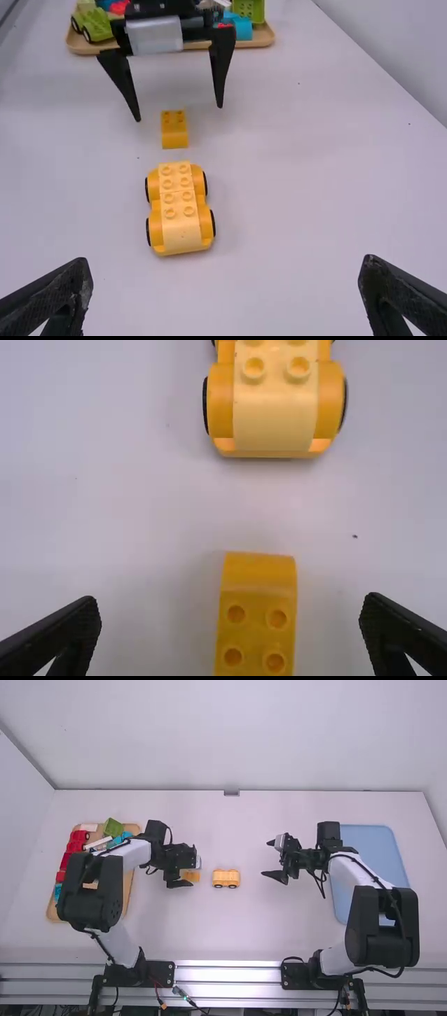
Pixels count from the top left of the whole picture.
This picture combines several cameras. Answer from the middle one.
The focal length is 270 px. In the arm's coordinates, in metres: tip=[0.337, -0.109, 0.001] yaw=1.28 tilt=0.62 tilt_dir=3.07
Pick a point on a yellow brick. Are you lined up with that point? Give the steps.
Yellow brick: at (257, 616)
Where the gripper would land if it went straight down: (235, 603)
Error right in the image ≈ 0.009 m
Error up in the image ≈ -0.005 m
Image right, in the arm's axes = (cos(yaw), sin(yaw)) = (cos(1.28), sin(1.28)) = (0.287, 0.958)
Image up, in the arm's axes = (-sin(yaw), cos(yaw)) = (-0.958, 0.287)
Move = error right · image right + error up · image up = 0.009 · (0.287, 0.958) + (-0.005) · (-0.958, 0.287) = (0.007, 0.007) m
Goal = tip + move = (0.337, -0.109) + (0.007, 0.007) = (0.344, -0.102) m
Length of the move = √(0.007² + 0.007²) = 0.010 m
Lined up (within 0.02 m)? 0.010 < 0.02, so yes
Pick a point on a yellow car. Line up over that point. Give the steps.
Yellow car: at (274, 414)
Where the gripper would land if it went straight down: (235, 603)
Error right in the image ≈ 0.017 m
Error up in the image ≈ 0.072 m
Image right, in the arm's axes = (cos(yaw), sin(yaw)) = (cos(1.28), sin(1.28)) = (0.287, 0.958)
Image up, in the arm's axes = (-sin(yaw), cos(yaw)) = (-0.958, 0.287)
Move = error right · image right + error up · image up = 0.017 · (0.287, 0.958) + 0.072 · (-0.958, 0.287) = (-0.064, 0.037) m
Goal = tip + move = (0.337, -0.109) + (-0.064, 0.037) = (0.273, -0.072) m
Length of the move = √((-0.064)² + 0.037²) = 0.074 m
Lined up already (within 0.02 m)? 0.074 ≥ 0.02, so no
